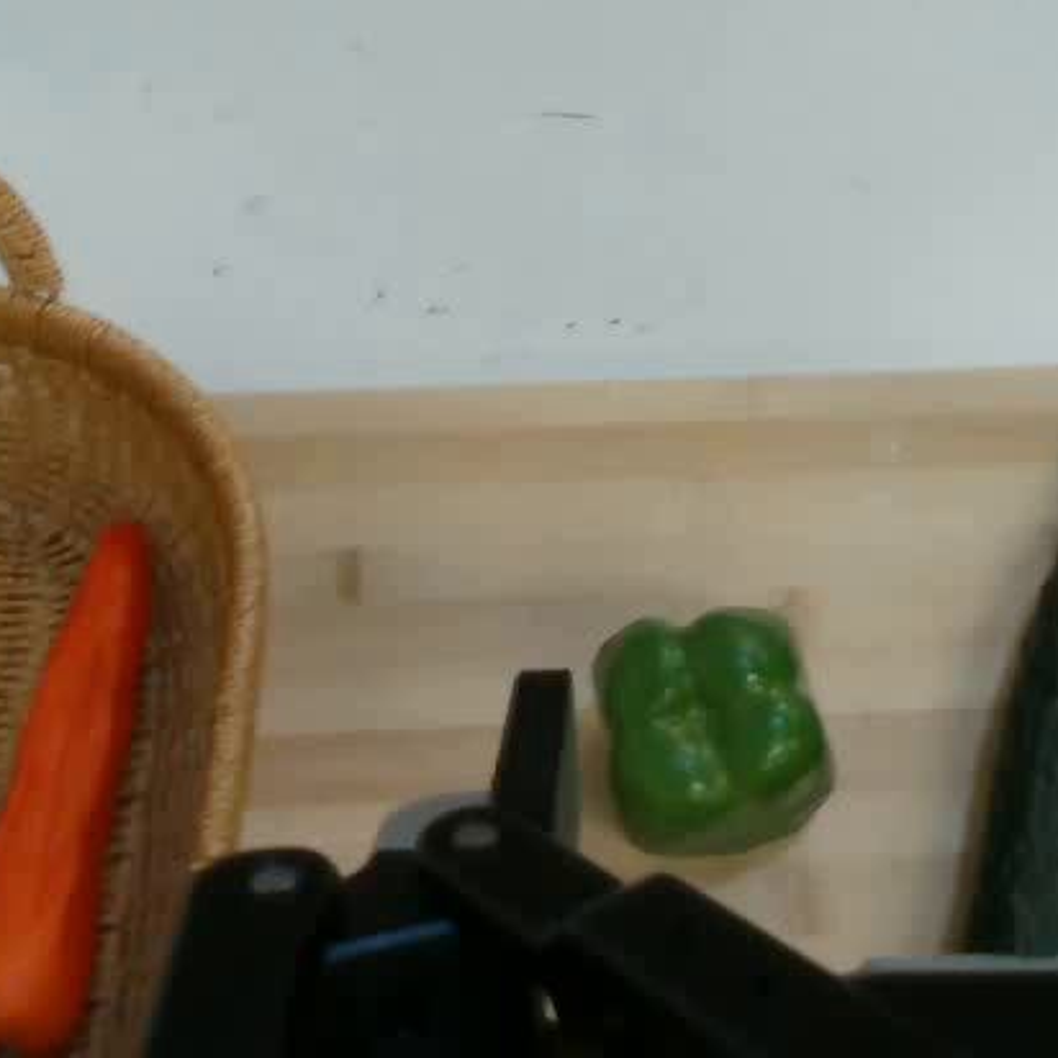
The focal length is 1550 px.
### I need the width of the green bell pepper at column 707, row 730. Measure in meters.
0.057

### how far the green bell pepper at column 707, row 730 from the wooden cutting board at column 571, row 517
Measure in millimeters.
136

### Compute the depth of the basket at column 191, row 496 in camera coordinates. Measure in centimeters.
48.9

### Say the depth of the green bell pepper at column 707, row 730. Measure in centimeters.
41.5

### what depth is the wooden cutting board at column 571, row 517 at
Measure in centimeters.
53.4

